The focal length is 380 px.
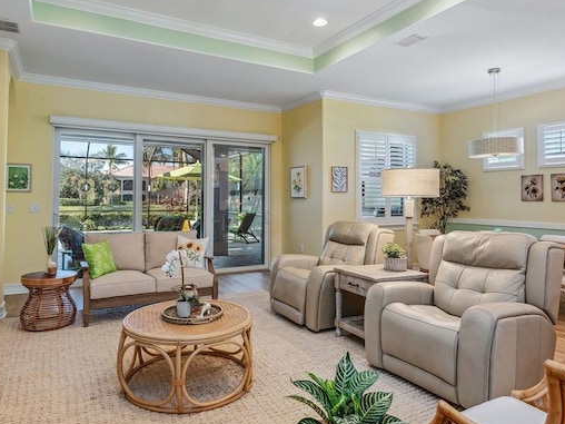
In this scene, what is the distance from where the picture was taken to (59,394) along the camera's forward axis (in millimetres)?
2368

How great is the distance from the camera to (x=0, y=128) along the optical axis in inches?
148

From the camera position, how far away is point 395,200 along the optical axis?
678 cm

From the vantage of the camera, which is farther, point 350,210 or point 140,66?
point 350,210

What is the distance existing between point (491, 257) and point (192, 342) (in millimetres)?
2110

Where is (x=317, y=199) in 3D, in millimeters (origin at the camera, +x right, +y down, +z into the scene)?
(548, -195, 6147)

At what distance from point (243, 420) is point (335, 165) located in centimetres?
454

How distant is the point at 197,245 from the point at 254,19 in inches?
105

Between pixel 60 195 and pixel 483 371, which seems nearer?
pixel 483 371

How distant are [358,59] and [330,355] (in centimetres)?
335

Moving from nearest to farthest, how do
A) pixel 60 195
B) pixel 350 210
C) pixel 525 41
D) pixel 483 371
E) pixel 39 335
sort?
pixel 483 371 → pixel 39 335 → pixel 525 41 → pixel 60 195 → pixel 350 210

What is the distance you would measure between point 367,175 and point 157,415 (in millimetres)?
5116

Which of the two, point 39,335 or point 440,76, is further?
point 440,76

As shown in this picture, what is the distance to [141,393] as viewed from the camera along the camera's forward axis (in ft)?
7.89

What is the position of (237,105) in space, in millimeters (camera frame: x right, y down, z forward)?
(-776, -1824, 6515)

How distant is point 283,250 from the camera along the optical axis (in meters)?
7.01

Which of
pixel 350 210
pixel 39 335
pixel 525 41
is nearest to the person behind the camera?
pixel 39 335

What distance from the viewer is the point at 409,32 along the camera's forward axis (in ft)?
12.9

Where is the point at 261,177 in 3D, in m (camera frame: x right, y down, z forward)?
(-0.38, -0.63, 6.96)

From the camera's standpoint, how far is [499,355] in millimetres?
2161

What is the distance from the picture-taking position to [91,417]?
2122mm

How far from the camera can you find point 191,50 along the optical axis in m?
4.24

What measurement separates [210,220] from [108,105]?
2352 mm
